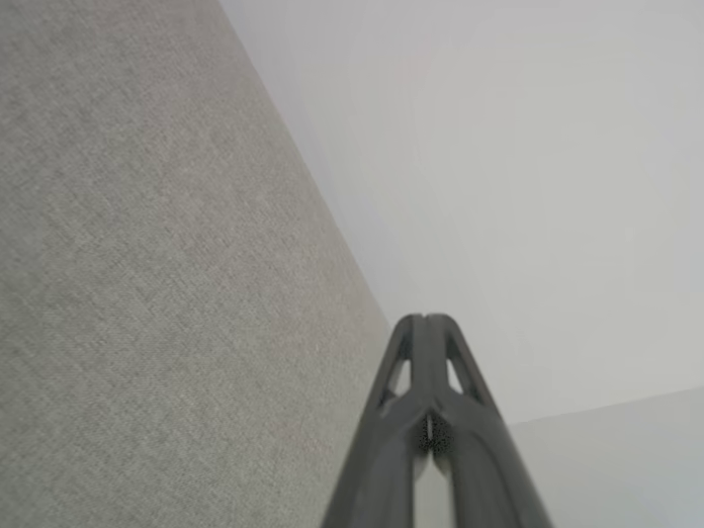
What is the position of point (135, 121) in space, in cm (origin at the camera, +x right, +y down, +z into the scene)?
(-10.0, -6.7, 24.2)

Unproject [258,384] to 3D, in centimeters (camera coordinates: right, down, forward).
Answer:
(-4.8, 6.2, 26.7)

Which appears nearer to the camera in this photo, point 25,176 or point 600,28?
point 25,176

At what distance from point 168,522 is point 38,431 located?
0.205 ft

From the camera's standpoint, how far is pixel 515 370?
74.8 centimetres

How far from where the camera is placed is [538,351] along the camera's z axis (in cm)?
71.1

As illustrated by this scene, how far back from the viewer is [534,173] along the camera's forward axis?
1.797 feet

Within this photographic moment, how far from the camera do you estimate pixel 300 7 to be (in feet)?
1.652

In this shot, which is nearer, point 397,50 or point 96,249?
point 96,249

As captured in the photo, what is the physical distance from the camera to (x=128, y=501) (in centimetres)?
18.9

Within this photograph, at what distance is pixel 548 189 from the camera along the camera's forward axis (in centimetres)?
55.4

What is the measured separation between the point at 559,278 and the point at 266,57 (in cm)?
44.5

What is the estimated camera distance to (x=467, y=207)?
0.600 m

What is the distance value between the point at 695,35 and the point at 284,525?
1.696ft

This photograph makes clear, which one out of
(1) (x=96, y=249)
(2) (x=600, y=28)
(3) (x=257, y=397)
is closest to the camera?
(1) (x=96, y=249)

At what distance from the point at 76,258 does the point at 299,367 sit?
0.147m

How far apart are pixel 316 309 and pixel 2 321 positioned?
20.2 centimetres

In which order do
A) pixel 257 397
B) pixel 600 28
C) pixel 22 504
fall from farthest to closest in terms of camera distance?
pixel 600 28 → pixel 257 397 → pixel 22 504

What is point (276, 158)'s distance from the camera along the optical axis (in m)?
0.371

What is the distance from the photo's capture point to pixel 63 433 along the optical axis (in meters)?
0.175

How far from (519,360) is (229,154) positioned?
1.891 ft

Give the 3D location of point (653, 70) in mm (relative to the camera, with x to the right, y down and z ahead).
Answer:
(295, -192, 443)

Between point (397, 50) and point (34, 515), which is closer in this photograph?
point (34, 515)
